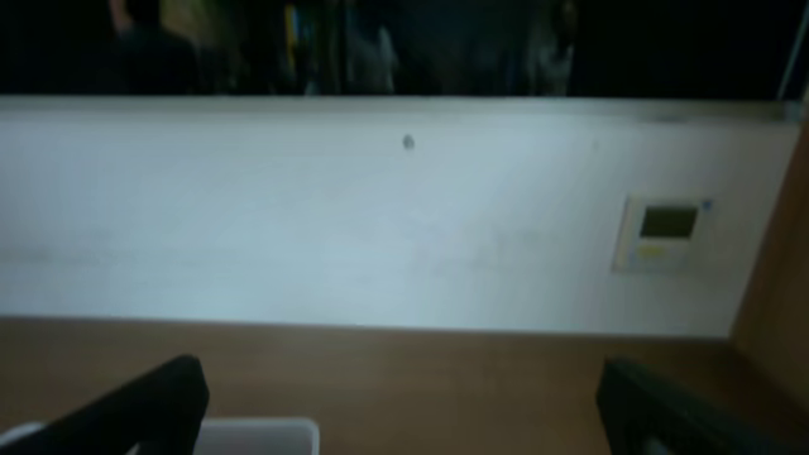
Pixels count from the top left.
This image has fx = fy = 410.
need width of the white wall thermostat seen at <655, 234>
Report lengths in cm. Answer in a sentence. It measures about 11.8 cm.
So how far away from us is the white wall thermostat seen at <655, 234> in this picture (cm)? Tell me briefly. Looks like 62.2 cm.
